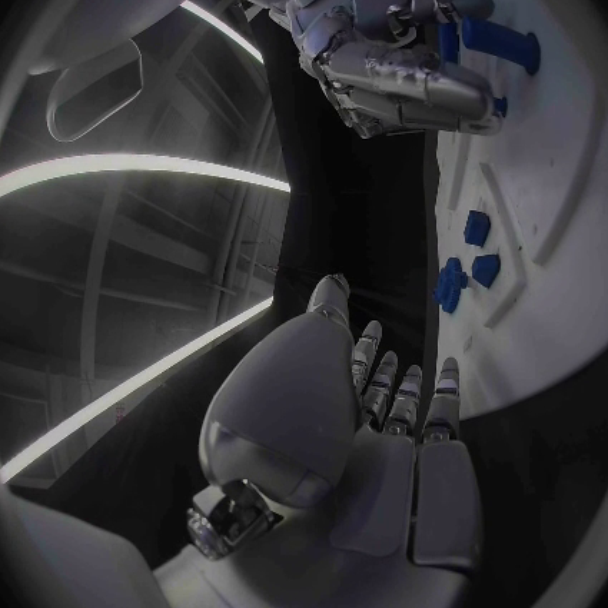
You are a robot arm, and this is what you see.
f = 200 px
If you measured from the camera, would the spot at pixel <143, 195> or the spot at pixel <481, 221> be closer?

spot at pixel <481, 221>

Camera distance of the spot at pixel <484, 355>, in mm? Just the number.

114

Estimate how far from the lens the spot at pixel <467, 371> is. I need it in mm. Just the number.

142

